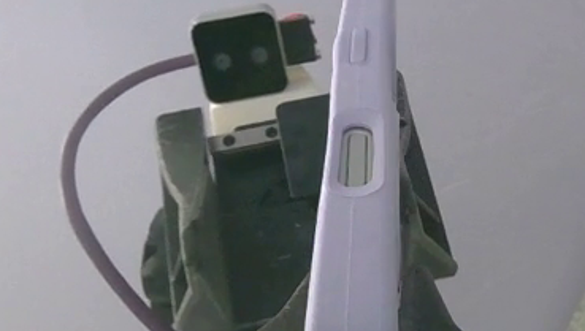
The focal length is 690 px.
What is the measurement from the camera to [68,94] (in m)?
0.793

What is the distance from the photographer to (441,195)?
756 millimetres

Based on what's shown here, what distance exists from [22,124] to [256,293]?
0.591m

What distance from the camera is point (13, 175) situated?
79.9 centimetres

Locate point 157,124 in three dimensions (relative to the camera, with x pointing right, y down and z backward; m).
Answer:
(-0.058, -0.018, -0.318)

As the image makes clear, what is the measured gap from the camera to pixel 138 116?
0.787m

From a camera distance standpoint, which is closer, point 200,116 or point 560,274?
point 200,116

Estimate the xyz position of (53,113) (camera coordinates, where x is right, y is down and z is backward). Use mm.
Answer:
(-253, -56, -795)

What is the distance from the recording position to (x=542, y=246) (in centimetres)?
74.5

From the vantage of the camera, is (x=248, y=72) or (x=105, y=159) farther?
(x=105, y=159)

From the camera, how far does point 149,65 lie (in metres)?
0.759

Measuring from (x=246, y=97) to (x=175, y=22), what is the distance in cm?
46.3

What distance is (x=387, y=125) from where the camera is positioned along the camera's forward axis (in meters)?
0.122

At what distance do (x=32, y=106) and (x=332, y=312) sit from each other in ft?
2.513

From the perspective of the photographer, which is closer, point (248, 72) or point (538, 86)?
point (248, 72)

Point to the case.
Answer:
(355, 208)

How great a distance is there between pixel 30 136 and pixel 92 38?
0.126 m

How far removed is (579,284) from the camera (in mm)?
738
